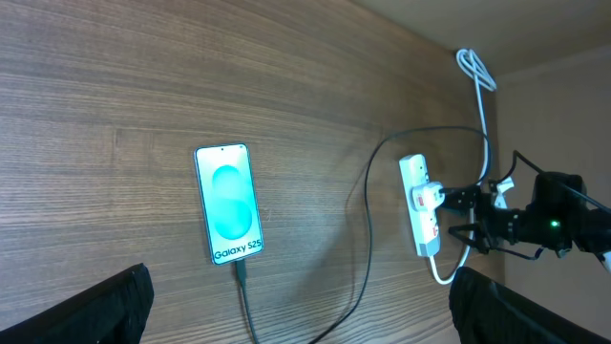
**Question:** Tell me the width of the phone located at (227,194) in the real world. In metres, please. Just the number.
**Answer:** 0.068

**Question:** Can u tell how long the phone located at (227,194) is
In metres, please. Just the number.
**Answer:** 0.142

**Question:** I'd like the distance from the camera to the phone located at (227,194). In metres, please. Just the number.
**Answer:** 0.385

